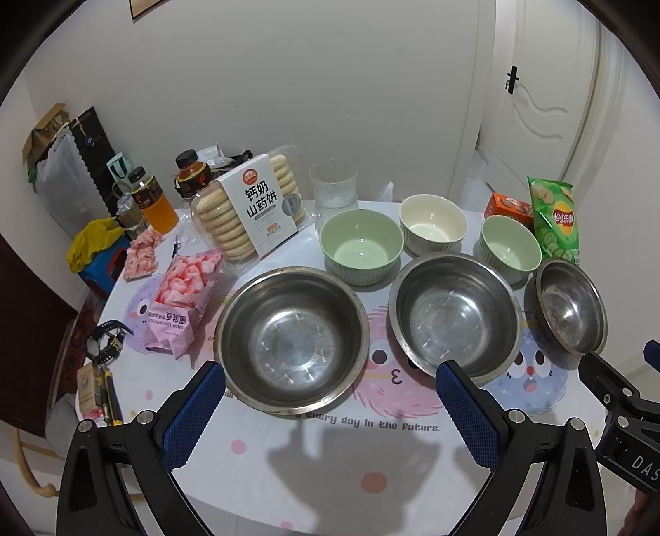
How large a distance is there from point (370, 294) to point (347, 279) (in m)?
0.041

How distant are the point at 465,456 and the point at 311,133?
1.082m

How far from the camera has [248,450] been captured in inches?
10.11

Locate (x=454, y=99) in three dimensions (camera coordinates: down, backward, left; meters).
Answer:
(-0.694, -0.654, -0.449)

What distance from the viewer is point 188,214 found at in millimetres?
494

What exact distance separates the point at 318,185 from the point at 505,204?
1.144ft

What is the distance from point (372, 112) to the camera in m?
0.773

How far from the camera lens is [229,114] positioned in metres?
0.801

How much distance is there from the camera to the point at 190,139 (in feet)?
2.918

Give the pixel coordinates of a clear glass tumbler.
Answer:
(333,187)

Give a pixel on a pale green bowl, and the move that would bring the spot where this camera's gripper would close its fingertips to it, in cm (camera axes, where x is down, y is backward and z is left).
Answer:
(361, 246), offset (-10.6, -28.2, -4.9)

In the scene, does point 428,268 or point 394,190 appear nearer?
point 428,268

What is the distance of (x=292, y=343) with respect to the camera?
13.10 inches

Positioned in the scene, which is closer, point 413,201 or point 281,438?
point 281,438

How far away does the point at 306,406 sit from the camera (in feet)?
0.778

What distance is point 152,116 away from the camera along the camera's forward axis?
75.8cm

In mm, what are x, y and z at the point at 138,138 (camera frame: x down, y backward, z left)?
(-774, -842, 989)

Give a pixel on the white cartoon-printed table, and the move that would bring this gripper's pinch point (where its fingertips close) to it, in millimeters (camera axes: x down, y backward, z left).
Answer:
[330, 457], offset (160, -119, 1)

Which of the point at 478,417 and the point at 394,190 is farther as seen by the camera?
the point at 394,190

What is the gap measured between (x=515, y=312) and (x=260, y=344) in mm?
349
